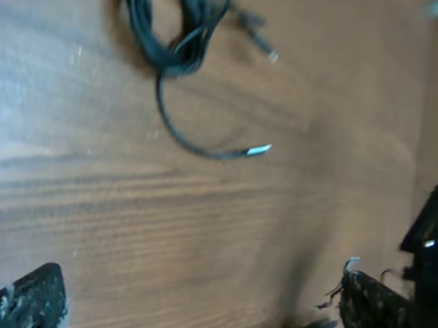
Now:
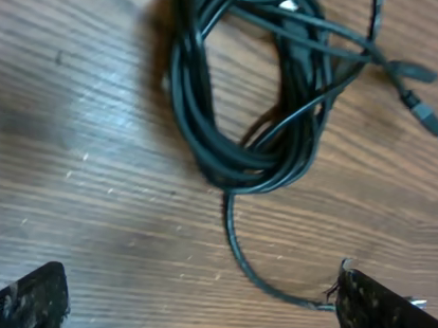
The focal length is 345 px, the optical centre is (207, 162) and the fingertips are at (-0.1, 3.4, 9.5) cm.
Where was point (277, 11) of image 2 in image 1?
out of view
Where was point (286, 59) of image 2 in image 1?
[185, 5]
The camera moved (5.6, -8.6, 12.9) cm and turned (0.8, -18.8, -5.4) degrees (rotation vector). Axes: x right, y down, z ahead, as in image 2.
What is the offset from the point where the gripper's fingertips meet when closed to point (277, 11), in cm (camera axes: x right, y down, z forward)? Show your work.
Same point in image 1: out of view, so can't triangulate
Depth by eye ≈ 17.0 cm
Right of the camera = (x − centre x) × depth ÷ focal length = (277 − 207) × 17.0 ÷ 345 = 3.4 cm
Down from the camera = (y − centre y) × depth ÷ focal length = (11 − 162) × 17.0 ÷ 345 = -7.4 cm
Offset = (right, down, depth) − fingertips = (3.4, -7.4, 17.0) − (-0.1, 3.4, 9.5) = (3.5, -10.8, 7.5) cm
Is that point where the fingertips would close? no
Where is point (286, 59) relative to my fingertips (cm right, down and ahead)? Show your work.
Same point in image 1: (185, 5)
Lens distortion: small
Corrected for the turn = (185, 5) rotated by (-0.8, 18.8, 5.4) degrees = (316, 9)
Parallax in y = 9 − 59 = -50 px
Pixels from centre = 9 − 162 = -153 px
Depth = (focal length × move down − pixels from centre × move ahead) ÷ parallax = (345 × (-8.6) − (-153) × 12.9) ÷ (-50) = (-2967 − (-1973.7)) ÷ (-50) = -993.3 ÷ (-50) = 19.9 cm
Right of the camera = (x − centre x) × depth ÷ focal length = (286 − 207) × 19.9 ÷ 345 = 4.6 cm
Down from the camera = (y − centre y) × depth ÷ focal length = (59 − 162) × 19.9 ÷ 345 = -5.9 cm
Offset = (right, down, depth) − fingertips = (4.6, -5.9, 19.9) − (-0.1, 3.4, 9.5) = (4.7, -9.3, 10.4) cm
Is that point where the fingertips would close? no
